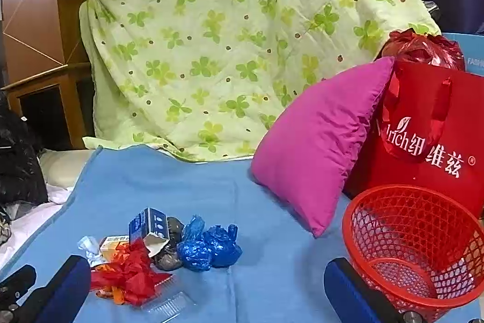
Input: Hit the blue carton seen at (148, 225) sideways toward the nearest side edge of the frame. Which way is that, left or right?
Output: left
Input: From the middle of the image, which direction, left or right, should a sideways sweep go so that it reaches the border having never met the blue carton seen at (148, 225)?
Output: right
